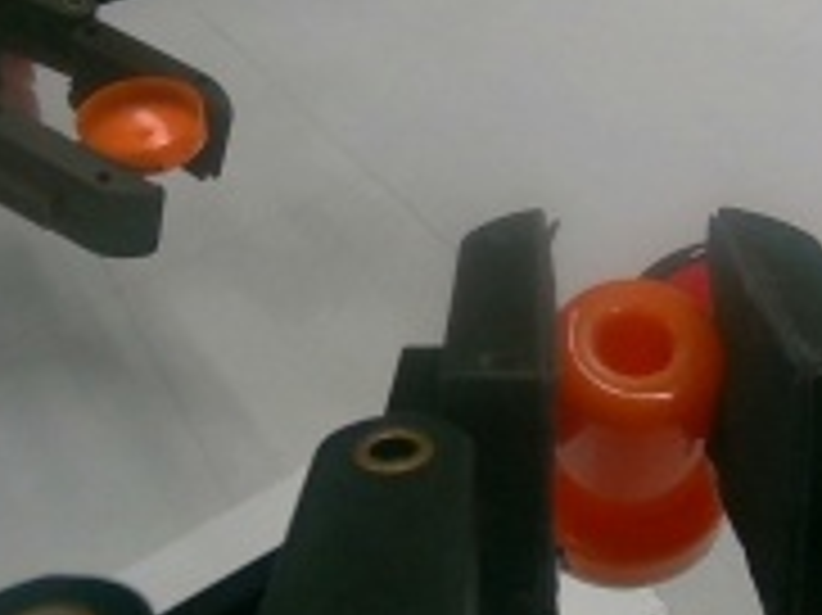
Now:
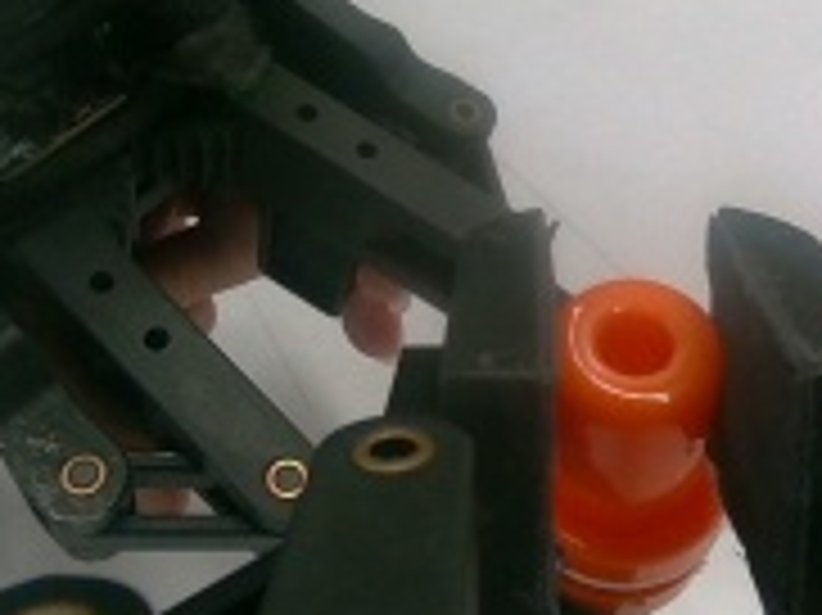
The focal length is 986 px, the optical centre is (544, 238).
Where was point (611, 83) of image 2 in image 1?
[474, 94]
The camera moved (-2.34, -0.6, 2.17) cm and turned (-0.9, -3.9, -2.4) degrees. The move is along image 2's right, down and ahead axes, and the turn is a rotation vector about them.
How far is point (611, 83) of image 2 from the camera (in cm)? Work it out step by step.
Match in image 1: (474, 94)
Lens distortion: small
Without the rotation = (474, 94) rotated by (0.9, 3.9, 2.4) degrees = (548, 77)
Disparity in x = 548 - 611 = -63 px
Pixels from centre = 548 - 544 = 4 px
Depth = (focal length * move right - pixels from centre * move ahead) / disparity = (986 * (-2.34) - 4 * 2.17) / (-63) = (-2307.24 - 8.68) / (-63) = -2315.92 / (-63) = 36.8 cm
